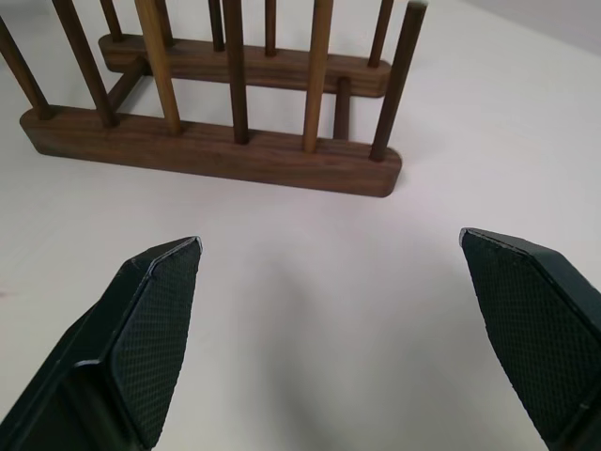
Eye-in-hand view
Question: Of the point at (141, 139) and the point at (327, 393), which sits deeper in the scene?
Answer: the point at (141, 139)

Question: What's the distance to the point at (120, 286) from the camera position? In cm, please. Roughly is fine.
Answer: about 7 centimeters

Question: Looking at this photo, what's the depth of the point at (268, 277)? In cm, please. Roughly is fine.
Answer: about 17 centimeters

Question: What's the straight distance from the point at (141, 139) over to the point at (268, 277)? In cm, please. Roughly is fine.
Answer: about 11 centimeters

Question: Can you tell me which is farther away, the point at (351, 122) or the point at (124, 373)?
Answer: the point at (351, 122)

Question: I'm checking: the point at (308, 176) further than 30 centimeters from the camera?
Answer: nope

Question: How far from the point at (327, 393) is the point at (124, 373)? In cm, please. Roughly is fine.
Answer: about 10 centimeters

Question: What distance separates the point at (351, 122) from the point at (308, 176)? In cm, please. Roughly is fine.
Answer: about 7 centimeters

